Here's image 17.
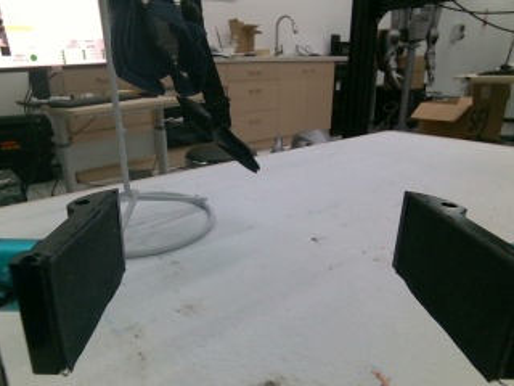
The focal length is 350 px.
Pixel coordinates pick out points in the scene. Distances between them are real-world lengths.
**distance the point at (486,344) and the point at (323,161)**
46.0 centimetres.

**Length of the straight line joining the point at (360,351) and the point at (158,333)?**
10.6 centimetres.

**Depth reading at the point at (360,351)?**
18.1 centimetres.

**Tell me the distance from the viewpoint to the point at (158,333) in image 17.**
18.6 centimetres.

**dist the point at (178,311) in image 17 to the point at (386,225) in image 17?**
20.1 centimetres.

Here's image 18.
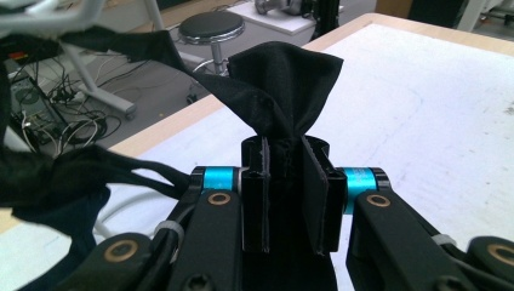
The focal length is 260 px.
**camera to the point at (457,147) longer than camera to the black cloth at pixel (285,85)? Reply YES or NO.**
YES.

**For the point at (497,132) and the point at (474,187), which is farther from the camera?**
The point at (497,132).

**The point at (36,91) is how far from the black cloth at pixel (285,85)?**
155.9 centimetres.

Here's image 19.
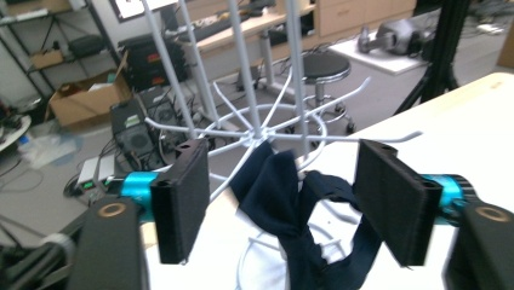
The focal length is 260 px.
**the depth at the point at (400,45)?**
210.3 centimetres.

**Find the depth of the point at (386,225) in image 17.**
31.9 centimetres.

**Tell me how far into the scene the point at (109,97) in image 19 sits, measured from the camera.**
208.0 centimetres.

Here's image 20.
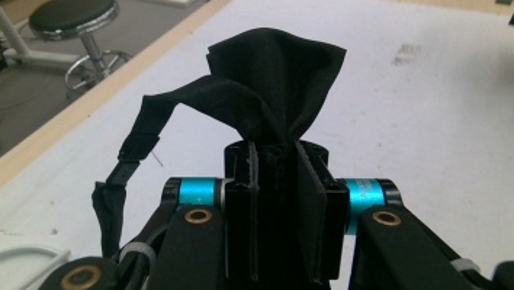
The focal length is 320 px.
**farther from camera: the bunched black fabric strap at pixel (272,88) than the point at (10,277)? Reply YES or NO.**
NO.

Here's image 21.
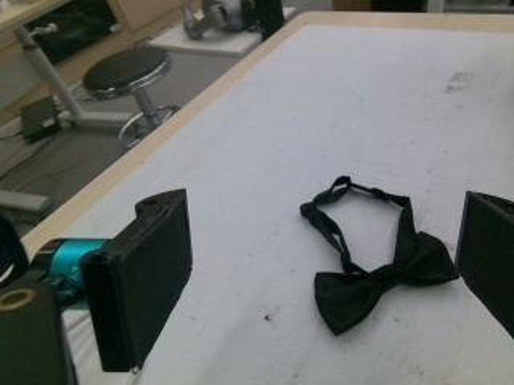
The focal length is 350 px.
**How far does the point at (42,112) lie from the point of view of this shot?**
206.7 centimetres.

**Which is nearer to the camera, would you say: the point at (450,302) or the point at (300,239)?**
The point at (450,302).

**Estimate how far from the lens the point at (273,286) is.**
26.7 centimetres.

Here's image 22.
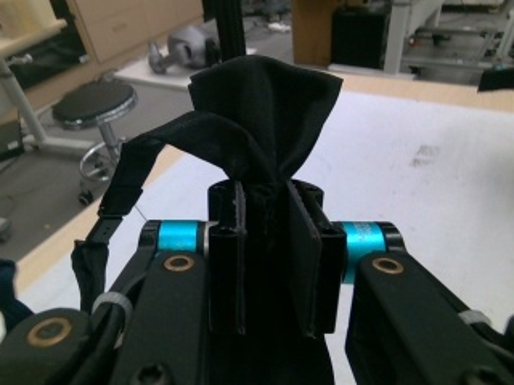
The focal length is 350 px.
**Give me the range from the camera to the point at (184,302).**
5.8 centimetres.

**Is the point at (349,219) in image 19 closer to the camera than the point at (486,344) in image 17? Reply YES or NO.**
NO.

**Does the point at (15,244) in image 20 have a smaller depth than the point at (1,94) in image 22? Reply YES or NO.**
YES.

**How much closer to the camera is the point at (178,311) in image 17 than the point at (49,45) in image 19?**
222.0 centimetres.

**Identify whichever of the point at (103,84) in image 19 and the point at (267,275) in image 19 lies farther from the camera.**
The point at (103,84) in image 19.

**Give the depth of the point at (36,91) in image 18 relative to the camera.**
122.4 centimetres.

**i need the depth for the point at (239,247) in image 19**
35.8 centimetres.

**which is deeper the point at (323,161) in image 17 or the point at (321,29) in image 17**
The point at (321,29) in image 17.

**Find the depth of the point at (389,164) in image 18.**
28.9 centimetres.

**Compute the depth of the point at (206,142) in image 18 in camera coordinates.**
33.6 centimetres.

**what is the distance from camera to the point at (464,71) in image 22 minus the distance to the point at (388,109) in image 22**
147.4 centimetres.

